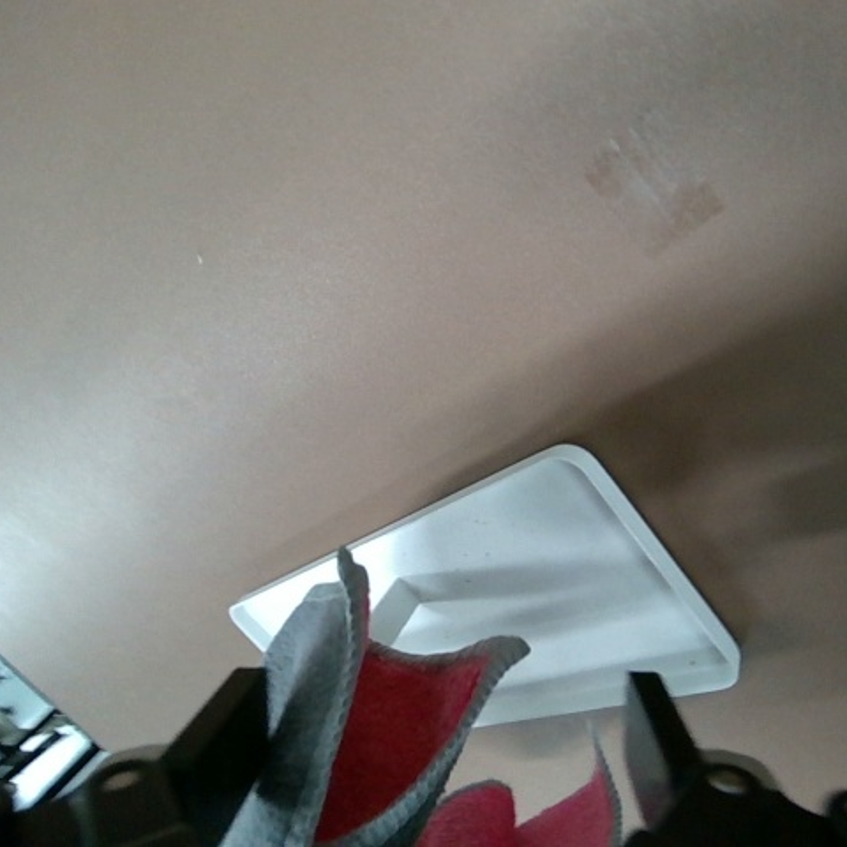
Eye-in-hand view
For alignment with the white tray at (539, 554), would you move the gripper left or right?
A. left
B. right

B

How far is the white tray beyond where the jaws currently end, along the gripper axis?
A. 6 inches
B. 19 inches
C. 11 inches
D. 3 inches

D

